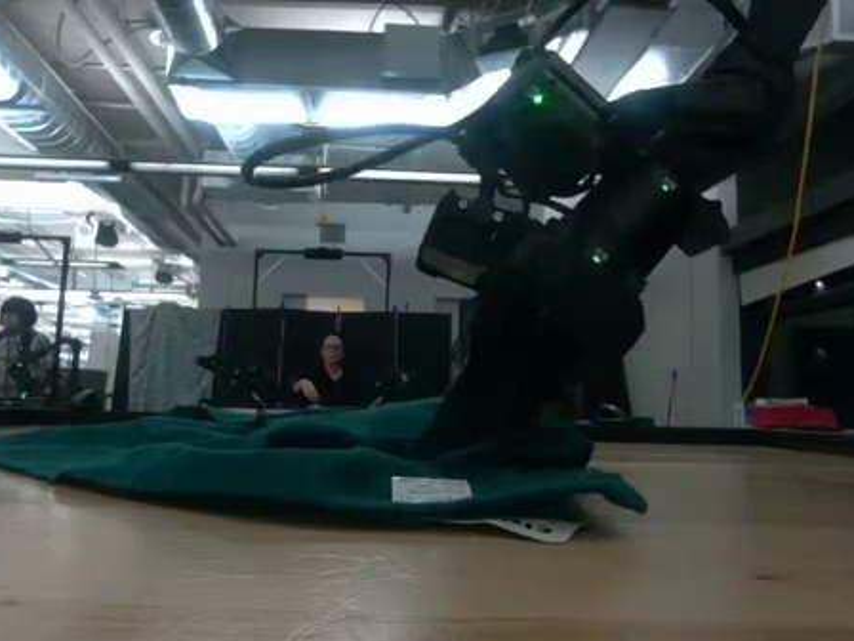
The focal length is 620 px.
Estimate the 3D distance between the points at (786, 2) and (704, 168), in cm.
11.1
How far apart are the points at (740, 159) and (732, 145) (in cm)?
0.8
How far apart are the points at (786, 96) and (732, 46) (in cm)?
4.0
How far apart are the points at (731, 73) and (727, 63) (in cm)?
0.6
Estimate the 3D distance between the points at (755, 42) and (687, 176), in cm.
8.1
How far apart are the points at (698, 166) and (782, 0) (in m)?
0.111
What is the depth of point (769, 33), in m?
0.355
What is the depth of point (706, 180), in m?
0.362
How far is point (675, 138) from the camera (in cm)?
34.6
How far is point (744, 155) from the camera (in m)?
0.339
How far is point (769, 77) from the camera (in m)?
0.339
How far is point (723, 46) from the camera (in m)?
0.341
